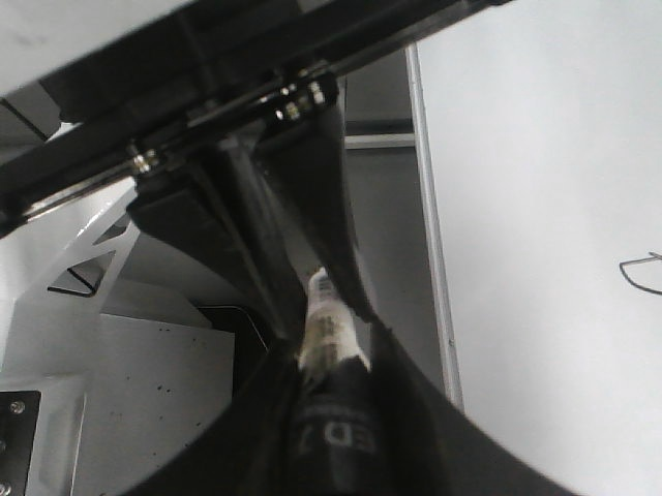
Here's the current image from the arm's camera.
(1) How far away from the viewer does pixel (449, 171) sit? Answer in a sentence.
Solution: The range from the camera to pixel (449, 171) is 48.5cm.
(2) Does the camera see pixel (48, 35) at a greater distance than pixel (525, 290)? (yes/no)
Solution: No.
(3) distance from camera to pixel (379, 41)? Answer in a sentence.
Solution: The distance between the camera and pixel (379, 41) comes out to 12.3cm.
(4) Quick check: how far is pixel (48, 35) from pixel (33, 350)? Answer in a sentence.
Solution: From pixel (48, 35) to pixel (33, 350) it is 47.2cm.
